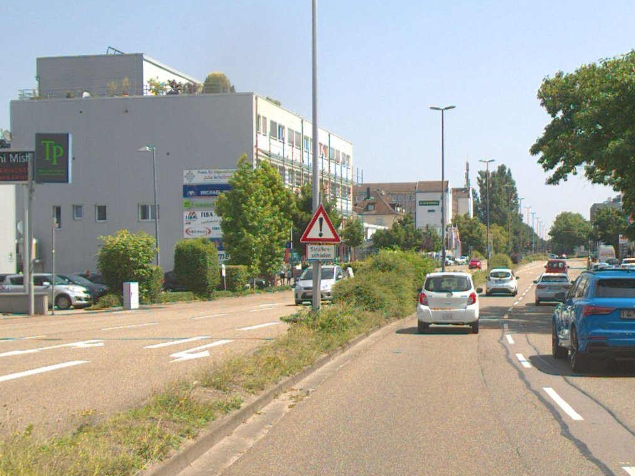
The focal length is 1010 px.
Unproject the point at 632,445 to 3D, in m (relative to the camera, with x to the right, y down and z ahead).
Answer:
(2.85, 1.79, 8.92)

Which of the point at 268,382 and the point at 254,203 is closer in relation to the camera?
the point at 268,382

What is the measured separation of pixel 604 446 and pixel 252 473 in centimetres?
325

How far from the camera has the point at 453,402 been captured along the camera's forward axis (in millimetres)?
12127

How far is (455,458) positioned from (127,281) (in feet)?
120

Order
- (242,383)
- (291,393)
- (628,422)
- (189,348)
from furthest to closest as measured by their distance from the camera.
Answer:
(189,348) → (291,393) → (242,383) → (628,422)

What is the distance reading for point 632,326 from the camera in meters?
14.6

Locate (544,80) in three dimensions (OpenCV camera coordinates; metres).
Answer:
(8.42, -5.56, 37.12)

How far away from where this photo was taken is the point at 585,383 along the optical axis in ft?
46.3

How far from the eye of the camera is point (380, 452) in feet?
28.4

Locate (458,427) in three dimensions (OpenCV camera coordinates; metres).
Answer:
(1.42, 1.84, 10.18)

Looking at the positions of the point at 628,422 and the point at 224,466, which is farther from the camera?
the point at 628,422

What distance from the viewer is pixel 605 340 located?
14.6 m

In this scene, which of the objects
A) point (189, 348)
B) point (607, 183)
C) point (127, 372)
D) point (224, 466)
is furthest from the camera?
point (607, 183)

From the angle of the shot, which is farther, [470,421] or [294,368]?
[294,368]

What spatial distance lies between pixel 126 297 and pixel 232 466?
3517cm

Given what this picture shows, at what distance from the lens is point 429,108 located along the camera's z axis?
58344 millimetres

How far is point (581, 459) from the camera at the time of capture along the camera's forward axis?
27.1ft

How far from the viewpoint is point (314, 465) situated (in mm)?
8139

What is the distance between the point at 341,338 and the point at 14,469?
14.7 metres

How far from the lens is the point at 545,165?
40.4 meters

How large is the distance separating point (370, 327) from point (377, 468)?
18.3 metres

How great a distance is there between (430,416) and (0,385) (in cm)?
555
